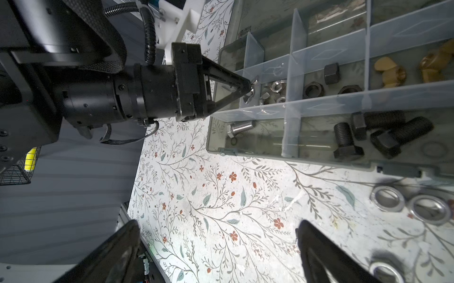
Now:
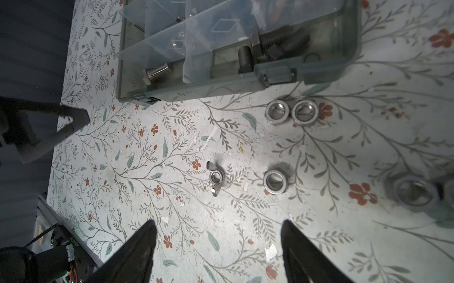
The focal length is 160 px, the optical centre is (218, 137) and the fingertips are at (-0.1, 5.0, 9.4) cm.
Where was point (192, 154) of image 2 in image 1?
[273, 211]
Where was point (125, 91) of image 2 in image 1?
[214, 146]
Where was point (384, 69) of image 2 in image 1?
out of view
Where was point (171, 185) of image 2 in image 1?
[249, 235]
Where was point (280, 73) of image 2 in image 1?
[401, 170]
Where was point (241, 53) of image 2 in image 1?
[338, 129]
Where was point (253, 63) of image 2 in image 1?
[354, 143]
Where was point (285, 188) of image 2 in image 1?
out of view
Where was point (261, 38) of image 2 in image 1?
[367, 122]
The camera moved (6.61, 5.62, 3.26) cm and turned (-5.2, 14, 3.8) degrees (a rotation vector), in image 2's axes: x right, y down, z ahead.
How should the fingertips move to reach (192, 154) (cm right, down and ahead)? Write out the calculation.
Match in image 1: (273, 211)
Lens distortion: small
With the camera's turn undone = (273, 211) rotated by (5.2, -14, -3.8) degrees = (235, 188)
Parallax in x = 235 - 192 = 43 px
Pixels from centre = 235 - 218 = 17 px
Depth = (focal length × move right - pixels from centre × move ahead) / parallax = (160 × 6.61 - 17 × 3.26) / 43 = (1057.6 - 55.42) / 43 = 1002.18 / 43 = 23.3 cm
Right of the camera ≈ -3.9 cm
Down from the camera ≈ 2.3 cm
From the fingertips = (right, down, depth) - fingertips = (-3.9, 2.3, 23.3) - (-0.1, 5.0, 9.4) = (-3.8, -2.7, 13.9) cm
If I closed now, would that point be between the fingertips? no
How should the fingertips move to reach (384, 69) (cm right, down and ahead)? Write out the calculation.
Match in image 1: out of view, so can't triangulate
Estimated depth ≈ 13.6 cm
Right of the camera ≈ 14.2 cm
Down from the camera ≈ -5.5 cm
From the fingertips = (right, down, depth) - fingertips = (14.2, -5.5, 13.6) - (-0.1, 5.0, 9.4) = (14.3, -10.5, 4.2) cm
If I closed now, would that point be between the fingertips? no
